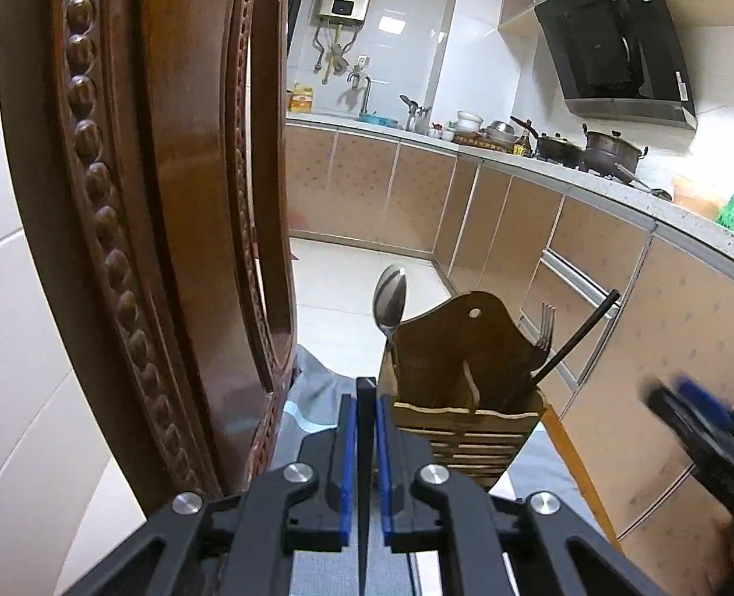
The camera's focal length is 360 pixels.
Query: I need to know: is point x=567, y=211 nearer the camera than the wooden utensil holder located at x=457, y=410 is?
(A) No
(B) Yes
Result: (A) No
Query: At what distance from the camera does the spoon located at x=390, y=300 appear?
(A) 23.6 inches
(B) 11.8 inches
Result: (B) 11.8 inches
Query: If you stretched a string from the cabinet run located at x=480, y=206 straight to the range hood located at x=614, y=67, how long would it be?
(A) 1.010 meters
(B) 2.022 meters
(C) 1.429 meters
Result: (A) 1.010 meters
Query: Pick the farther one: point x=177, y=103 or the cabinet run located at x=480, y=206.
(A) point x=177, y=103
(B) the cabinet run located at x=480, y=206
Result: (B) the cabinet run located at x=480, y=206
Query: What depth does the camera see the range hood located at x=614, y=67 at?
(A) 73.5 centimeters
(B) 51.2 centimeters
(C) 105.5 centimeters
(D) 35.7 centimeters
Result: (C) 105.5 centimeters
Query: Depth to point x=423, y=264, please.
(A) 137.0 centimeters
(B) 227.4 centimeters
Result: (B) 227.4 centimeters
